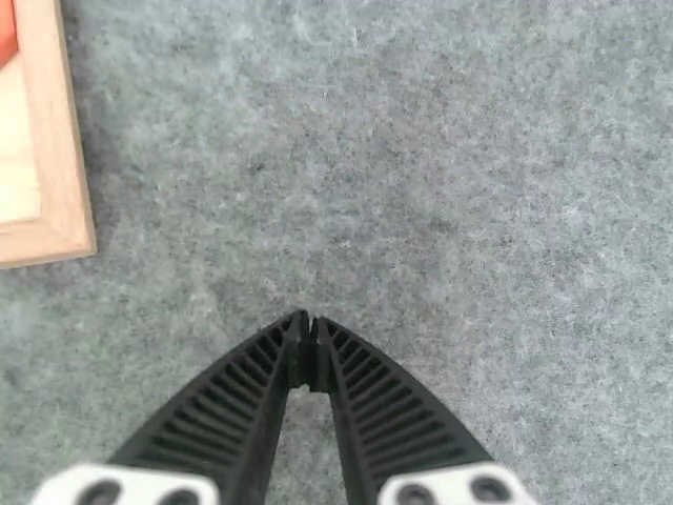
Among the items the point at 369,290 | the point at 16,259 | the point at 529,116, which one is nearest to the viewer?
the point at 16,259

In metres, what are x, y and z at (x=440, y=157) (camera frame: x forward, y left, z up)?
(0.167, -0.033, 0.034)

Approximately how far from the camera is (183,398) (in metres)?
0.093

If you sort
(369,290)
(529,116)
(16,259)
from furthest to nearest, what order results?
1. (529,116)
2. (369,290)
3. (16,259)

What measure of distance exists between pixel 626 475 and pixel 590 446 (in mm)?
18

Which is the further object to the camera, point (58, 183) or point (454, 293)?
point (454, 293)

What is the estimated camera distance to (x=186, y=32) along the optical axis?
15.0cm

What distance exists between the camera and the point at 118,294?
0.134 metres

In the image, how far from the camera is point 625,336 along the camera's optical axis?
177 millimetres

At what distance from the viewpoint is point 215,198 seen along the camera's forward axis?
14.4 centimetres

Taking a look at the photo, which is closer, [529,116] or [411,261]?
[411,261]

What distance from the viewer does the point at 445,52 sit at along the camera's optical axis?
17.3 centimetres

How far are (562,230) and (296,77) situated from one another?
11.0cm

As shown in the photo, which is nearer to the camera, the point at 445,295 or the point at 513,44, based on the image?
the point at 445,295

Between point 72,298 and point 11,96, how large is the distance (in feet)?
0.193

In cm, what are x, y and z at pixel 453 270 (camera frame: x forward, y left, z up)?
(16.2, -3.7, -0.6)

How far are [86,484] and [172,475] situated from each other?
1.2 cm

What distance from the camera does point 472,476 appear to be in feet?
0.249

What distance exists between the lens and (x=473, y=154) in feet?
0.559

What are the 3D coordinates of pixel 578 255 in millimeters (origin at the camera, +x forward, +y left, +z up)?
(177, -86, -1)

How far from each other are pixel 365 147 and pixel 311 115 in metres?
0.021

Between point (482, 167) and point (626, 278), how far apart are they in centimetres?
7.1

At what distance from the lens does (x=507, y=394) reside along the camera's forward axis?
161mm
